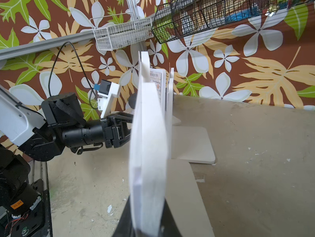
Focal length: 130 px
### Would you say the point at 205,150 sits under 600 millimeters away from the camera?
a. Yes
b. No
a.

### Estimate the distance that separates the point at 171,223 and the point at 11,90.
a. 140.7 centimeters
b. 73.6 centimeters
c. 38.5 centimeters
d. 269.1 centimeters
b.

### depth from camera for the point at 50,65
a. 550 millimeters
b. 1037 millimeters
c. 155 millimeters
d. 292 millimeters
a.

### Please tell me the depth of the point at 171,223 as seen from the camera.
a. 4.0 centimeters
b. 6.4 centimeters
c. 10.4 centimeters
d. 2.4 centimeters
b.

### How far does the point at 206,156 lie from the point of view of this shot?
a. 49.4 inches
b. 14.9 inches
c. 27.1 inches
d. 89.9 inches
b.

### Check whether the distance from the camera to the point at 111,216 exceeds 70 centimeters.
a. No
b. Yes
a.

